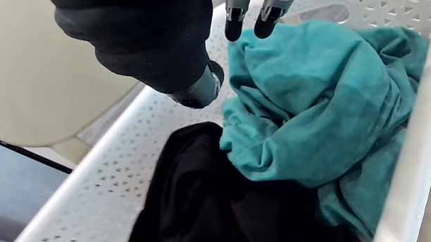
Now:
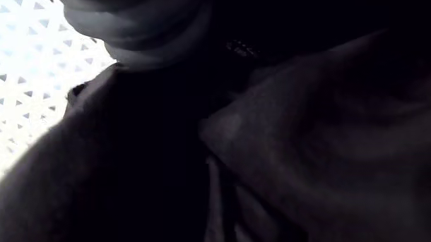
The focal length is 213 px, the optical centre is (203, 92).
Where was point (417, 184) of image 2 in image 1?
on the gripper
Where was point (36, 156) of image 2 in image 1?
on the gripper
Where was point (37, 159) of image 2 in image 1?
on the gripper
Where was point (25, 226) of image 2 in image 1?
on the gripper
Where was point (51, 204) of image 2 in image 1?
on the gripper
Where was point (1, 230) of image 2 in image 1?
on the gripper
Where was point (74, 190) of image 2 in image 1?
on the gripper
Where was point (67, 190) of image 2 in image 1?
on the gripper
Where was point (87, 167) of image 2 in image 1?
on the gripper
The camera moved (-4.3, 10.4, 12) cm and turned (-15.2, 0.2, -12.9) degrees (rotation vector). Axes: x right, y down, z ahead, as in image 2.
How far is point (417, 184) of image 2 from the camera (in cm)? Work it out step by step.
Same point in image 1: it moves with the camera, so can't triangulate
Depth by eye ≈ 4.5 cm
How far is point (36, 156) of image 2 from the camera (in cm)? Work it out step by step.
Same point in image 1: it moves with the camera, so can't triangulate
Depth by eye ≈ 4.3 cm
